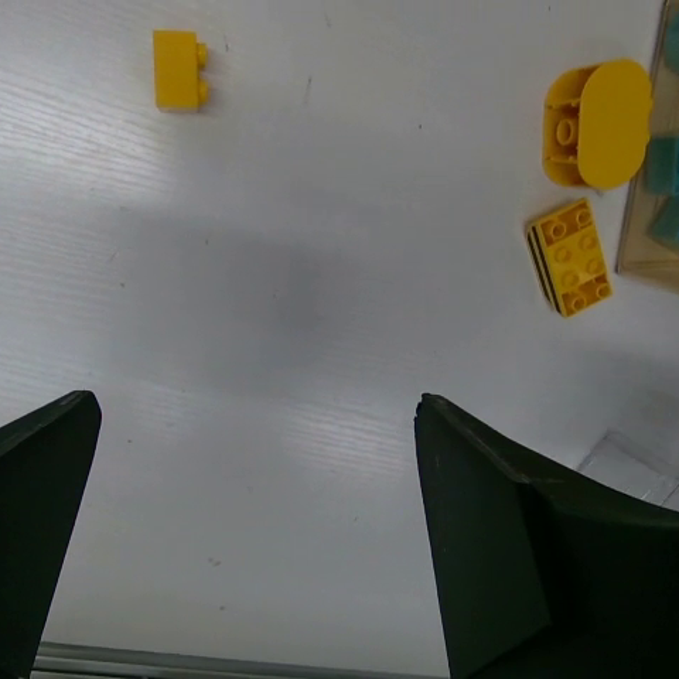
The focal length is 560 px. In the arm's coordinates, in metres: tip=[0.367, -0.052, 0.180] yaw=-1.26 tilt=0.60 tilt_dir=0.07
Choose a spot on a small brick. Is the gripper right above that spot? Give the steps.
Small brick: pixel (180, 68)
Going straight down, the gripper lands at: (210, 285)
Offset right in the image ≈ -0.013 m
Offset up in the image ≈ 0.105 m
Image right, in the arm's axes = (cos(yaw), sin(yaw)) = (cos(-1.26), sin(-1.26)) = (0.306, -0.952)
Image up, in the arm's axes = (-sin(yaw), cos(yaw)) = (0.952, 0.306)
Move = offset right × image right + offset up × image up = -0.013 × (0.306, -0.952) + 0.105 × (0.952, 0.306) = (0.096, 0.045) m
Goal = tip + move = (0.367, -0.052) + (0.096, 0.045) = (0.463, -0.007) m
Distance to move = √(0.096² + 0.045²) = 0.106 m
Lined up (within 0.02 m)? 0.106 ≥ 0.02, so no
